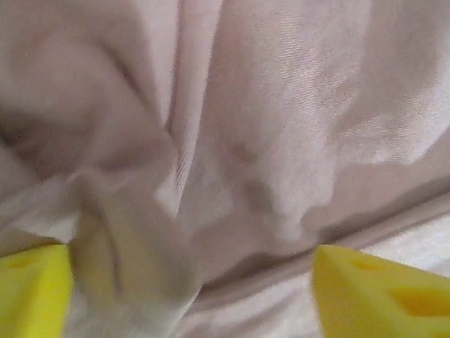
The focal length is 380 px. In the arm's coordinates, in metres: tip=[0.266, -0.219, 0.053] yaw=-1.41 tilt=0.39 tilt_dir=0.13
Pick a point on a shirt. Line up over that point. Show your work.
Shirt: pixel (124, 250)
Going straight down, the gripper lands at: (190, 266)
Error right in the image ~ -0.015 m
Error up in the image ~ 0.007 m
Image right, in the arm's axes = (cos(yaw), sin(yaw)) = (cos(-1.41), sin(-1.41)) = (0.160, -0.987)
Image up, in the arm's axes = (-sin(yaw), cos(yaw)) = (0.987, 0.160)
Move = error right * image right + error up * image up = -0.015 * (0.160, -0.987) + 0.007 * (0.987, 0.160) = (0.005, 0.016) m
New position = tip + move = (0.266, -0.219) + (0.005, 0.016) = (0.271, -0.203) m
Distance to move = sqrt(0.005**2 + 0.016**2) = 0.017 m
Already lined up (within 0.02 m)? 0.017 < 0.02, so yes
